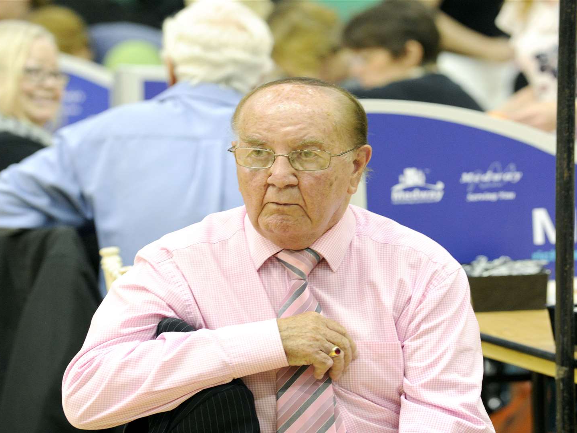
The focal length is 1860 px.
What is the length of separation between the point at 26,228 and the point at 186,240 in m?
1.95

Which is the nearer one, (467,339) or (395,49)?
(467,339)

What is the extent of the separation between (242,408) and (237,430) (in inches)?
1.7

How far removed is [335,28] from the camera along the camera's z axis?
30.7 feet

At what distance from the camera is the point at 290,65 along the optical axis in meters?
8.88

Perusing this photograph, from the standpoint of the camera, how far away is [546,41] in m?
7.49

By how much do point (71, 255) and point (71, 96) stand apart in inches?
212

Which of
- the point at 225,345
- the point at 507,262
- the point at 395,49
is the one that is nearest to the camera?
the point at 225,345

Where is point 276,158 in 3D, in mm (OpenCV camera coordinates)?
(-21, -101, 3252)

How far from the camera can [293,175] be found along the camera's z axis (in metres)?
3.25

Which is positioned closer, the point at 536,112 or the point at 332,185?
the point at 332,185

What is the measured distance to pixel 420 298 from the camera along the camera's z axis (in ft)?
11.1

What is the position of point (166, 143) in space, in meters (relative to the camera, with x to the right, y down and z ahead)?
(-0.36, -0.21, 5.38)

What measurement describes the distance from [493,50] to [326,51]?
206 cm

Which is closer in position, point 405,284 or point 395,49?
point 405,284

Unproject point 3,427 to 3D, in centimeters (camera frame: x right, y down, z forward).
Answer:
(-67, 50, 436)

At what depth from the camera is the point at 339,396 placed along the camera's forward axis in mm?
3326

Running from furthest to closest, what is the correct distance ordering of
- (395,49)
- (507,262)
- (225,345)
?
(395,49), (507,262), (225,345)

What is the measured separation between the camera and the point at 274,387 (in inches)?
130

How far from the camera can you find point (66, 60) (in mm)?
9727

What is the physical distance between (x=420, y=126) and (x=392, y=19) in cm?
278

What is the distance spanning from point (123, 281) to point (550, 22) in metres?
4.37

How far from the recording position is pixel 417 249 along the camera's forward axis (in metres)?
3.47
